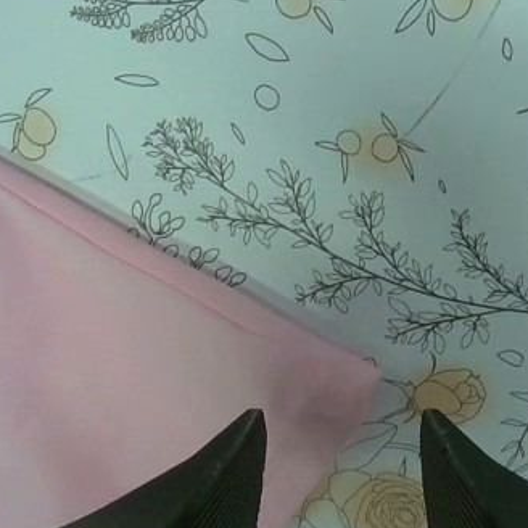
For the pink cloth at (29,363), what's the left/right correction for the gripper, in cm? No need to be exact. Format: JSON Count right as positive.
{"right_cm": -9}

